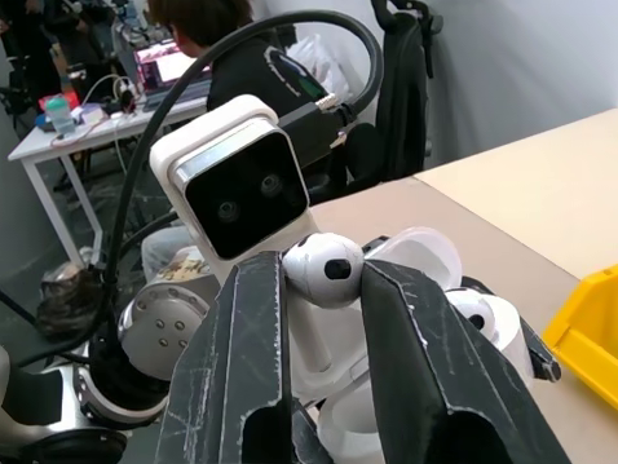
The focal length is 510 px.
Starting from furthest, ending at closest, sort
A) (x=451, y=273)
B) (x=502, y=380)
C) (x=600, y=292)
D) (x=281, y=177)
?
(x=600, y=292) → (x=281, y=177) → (x=451, y=273) → (x=502, y=380)

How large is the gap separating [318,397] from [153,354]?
0.585 feet

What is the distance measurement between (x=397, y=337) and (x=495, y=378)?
1.5 cm

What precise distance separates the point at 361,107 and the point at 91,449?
0.877 feet

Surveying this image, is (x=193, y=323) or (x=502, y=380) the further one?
(x=193, y=323)

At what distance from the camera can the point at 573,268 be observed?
0.509m

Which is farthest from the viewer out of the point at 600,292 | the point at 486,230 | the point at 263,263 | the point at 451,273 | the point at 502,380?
the point at 486,230

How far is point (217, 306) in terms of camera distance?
75mm

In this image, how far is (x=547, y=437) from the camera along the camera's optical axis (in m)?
0.060

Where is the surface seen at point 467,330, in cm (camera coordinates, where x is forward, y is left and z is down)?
(7.2, -2.2, 1.4)

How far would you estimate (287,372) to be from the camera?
63 millimetres

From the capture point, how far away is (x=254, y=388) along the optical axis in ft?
0.197

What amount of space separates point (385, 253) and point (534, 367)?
0.050 metres

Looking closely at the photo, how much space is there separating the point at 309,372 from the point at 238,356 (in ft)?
0.233

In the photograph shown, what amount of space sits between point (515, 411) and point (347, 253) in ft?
0.145

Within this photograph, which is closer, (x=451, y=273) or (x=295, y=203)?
(x=451, y=273)

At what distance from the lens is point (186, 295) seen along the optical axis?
0.261 m

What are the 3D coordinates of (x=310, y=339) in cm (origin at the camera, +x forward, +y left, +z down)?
(12.5, 0.0, 2.6)

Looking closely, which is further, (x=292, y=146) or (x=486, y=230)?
(x=486, y=230)

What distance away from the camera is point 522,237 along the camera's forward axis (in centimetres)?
58.0

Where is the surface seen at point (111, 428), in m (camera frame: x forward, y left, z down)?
(0.320, 0.127, 0.127)

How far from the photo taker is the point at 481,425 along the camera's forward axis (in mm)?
61

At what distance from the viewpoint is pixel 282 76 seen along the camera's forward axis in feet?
3.492
